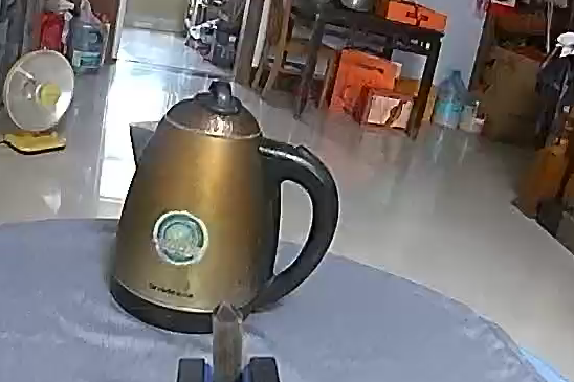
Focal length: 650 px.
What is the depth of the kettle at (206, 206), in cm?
63.5
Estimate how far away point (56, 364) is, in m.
0.539
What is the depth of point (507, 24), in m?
4.734
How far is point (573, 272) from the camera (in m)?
2.570
